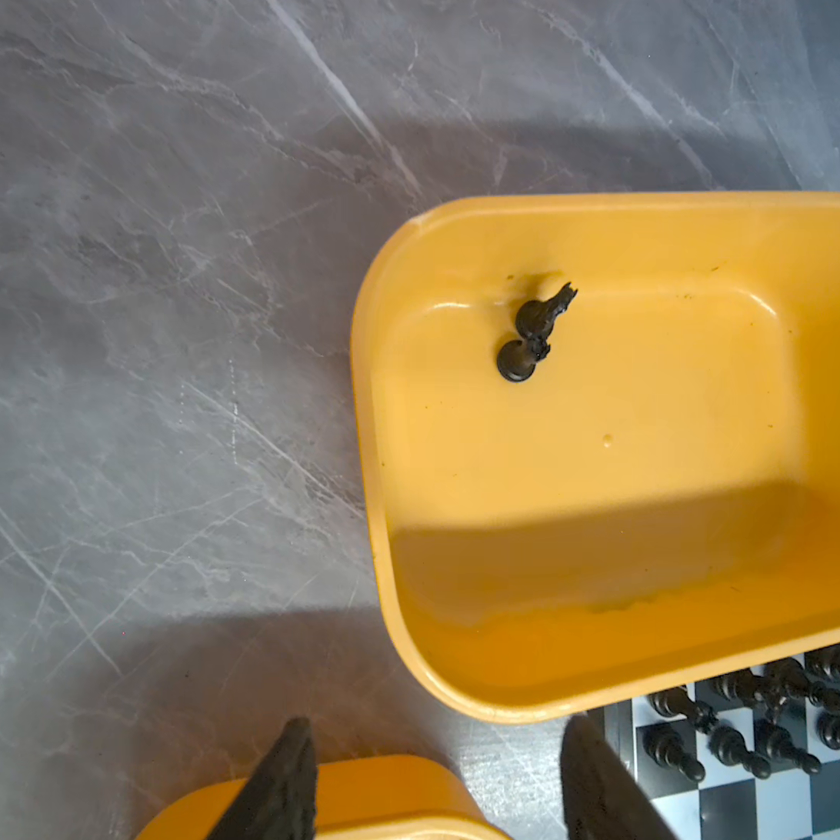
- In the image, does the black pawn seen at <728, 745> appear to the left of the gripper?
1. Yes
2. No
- 2.
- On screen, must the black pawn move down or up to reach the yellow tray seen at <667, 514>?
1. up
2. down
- 1.
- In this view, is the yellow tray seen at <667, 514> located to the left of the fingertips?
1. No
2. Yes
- 1.
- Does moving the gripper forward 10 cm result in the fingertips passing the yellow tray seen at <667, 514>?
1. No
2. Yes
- 1.
